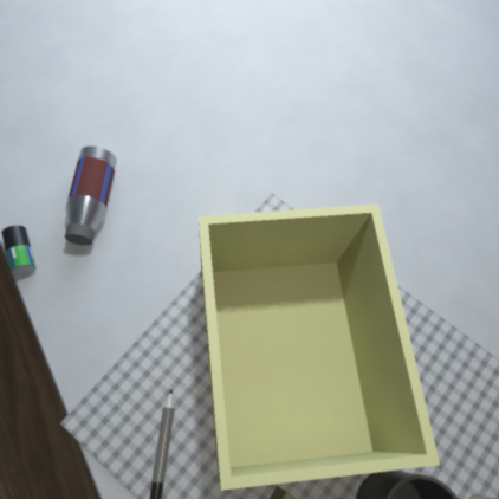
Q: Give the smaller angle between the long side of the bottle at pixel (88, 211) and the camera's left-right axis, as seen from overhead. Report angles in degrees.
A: 85 deg
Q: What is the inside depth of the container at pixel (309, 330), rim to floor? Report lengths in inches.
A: 4.8 in
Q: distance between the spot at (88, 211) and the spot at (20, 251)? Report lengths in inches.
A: 3.3 in
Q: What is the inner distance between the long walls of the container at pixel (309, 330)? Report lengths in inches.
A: 5.7 in
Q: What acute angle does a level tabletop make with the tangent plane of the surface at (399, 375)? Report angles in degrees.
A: 90 deg
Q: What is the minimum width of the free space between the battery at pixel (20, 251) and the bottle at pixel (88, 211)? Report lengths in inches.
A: 1.5 in
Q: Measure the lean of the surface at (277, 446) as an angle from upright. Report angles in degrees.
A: 90 deg
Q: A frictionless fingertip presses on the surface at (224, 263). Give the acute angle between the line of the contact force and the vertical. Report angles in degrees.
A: 90 deg
